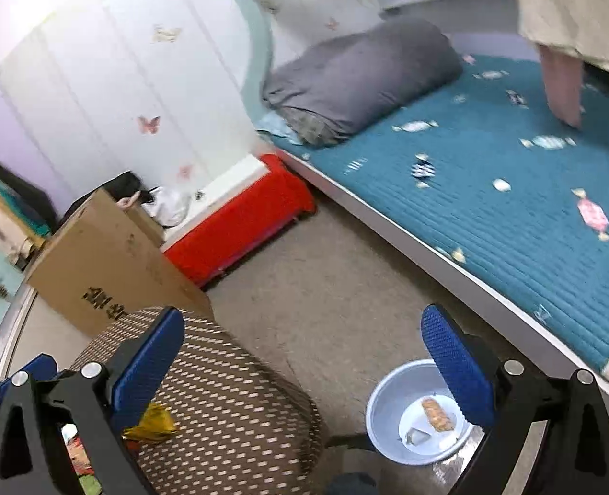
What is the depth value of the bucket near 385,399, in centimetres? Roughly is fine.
The depth is 62 centimetres.

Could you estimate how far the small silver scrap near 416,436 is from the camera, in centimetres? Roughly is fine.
64 centimetres from the camera.

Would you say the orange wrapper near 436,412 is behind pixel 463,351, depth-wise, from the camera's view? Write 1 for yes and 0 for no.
1

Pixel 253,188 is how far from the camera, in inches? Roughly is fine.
Close to 54 inches.

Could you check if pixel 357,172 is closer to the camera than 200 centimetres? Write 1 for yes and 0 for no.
1

